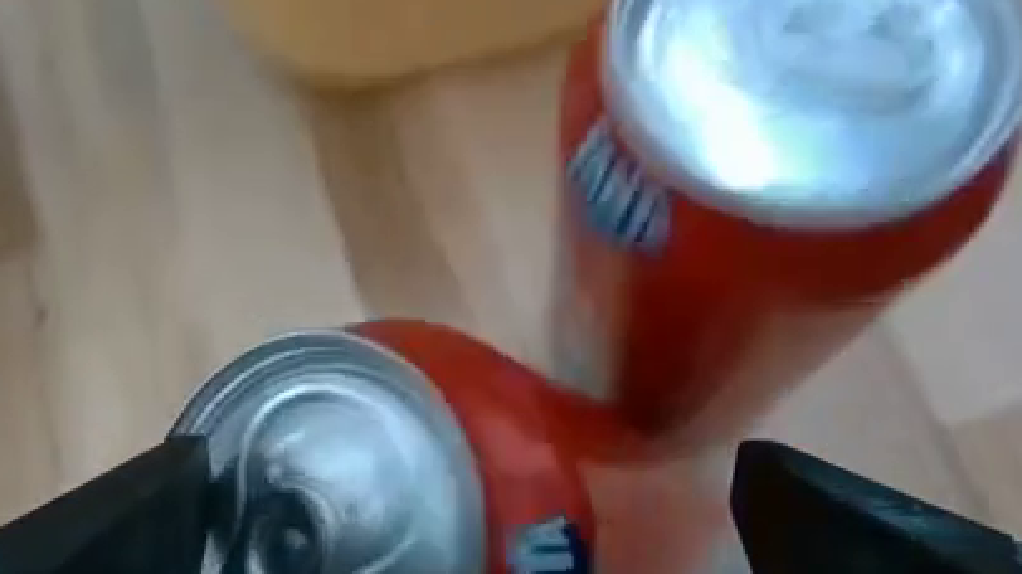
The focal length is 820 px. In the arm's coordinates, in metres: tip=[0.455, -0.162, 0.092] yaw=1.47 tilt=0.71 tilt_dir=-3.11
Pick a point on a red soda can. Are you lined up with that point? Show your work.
Red soda can: at (801, 81)
Spot straight below the gripper: (479, 478)
Offset right in the image ≈ 0.036 m
Offset up in the image ≈ 0.035 m
Image right, in the arm's axes = (cos(yaw), sin(yaw)) = (cos(1.47), sin(1.47)) = (0.101, 0.995)
Image up, in the arm's axes = (-sin(yaw), cos(yaw)) = (-0.995, 0.101)
Move = offset right × image right + offset up × image up = 0.036 × (0.101, 0.995) + 0.035 × (-0.995, 0.101) = (-0.031, 0.039) m
Goal = tip + move = (0.455, -0.162) + (-0.031, 0.039) = (0.424, -0.123) m
Distance to move = √((-0.031)² + 0.039²) = 0.050 m
Lined up (within 0.02 m)? 0.050 ≥ 0.02, so no
